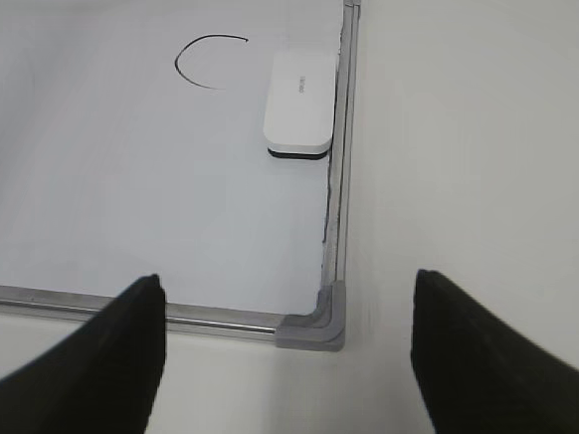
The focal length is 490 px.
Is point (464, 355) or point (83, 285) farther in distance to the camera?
point (83, 285)

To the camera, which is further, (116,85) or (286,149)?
(116,85)

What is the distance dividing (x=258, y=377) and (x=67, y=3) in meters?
0.514

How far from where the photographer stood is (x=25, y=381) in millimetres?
76

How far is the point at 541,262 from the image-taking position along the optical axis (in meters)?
0.378

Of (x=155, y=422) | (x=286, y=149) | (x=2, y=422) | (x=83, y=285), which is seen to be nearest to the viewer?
(x=2, y=422)

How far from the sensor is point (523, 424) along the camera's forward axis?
0.233 ft

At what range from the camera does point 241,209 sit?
1.335 ft

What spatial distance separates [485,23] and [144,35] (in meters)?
0.391

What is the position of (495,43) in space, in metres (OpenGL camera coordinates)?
(0.229, 0.192, -0.539)

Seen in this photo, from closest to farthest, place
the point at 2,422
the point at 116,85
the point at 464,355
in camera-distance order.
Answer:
1. the point at 2,422
2. the point at 464,355
3. the point at 116,85

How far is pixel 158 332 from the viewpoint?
4.53 inches

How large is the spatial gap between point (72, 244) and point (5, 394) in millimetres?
349

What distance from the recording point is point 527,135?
1.497 ft

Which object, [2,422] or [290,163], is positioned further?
[290,163]

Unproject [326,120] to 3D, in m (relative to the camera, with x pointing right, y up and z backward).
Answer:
(0.034, 0.089, -0.448)

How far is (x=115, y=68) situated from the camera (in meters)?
0.520

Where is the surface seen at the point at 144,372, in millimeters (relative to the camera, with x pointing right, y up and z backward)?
(-31, -33, -106)

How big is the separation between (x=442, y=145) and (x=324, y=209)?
13.8cm

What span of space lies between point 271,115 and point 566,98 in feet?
0.969

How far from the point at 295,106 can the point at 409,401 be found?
273mm

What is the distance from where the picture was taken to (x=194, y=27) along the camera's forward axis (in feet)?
1.832

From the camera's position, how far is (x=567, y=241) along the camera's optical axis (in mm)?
389
